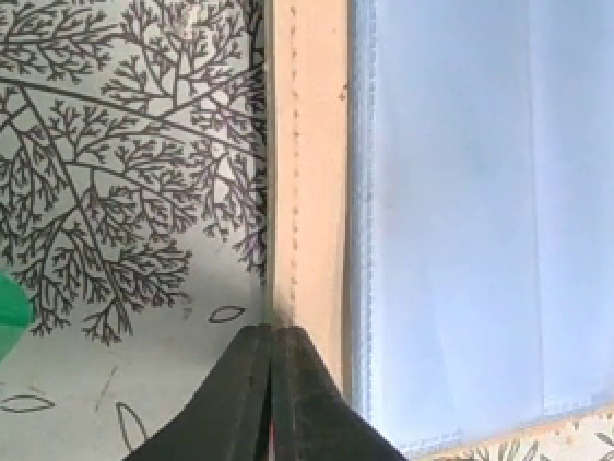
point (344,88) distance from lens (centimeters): 14.2
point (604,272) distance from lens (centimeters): 17.0
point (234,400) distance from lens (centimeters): 10.9
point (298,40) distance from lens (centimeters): 13.7
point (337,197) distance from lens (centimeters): 14.6
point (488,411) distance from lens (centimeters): 17.0
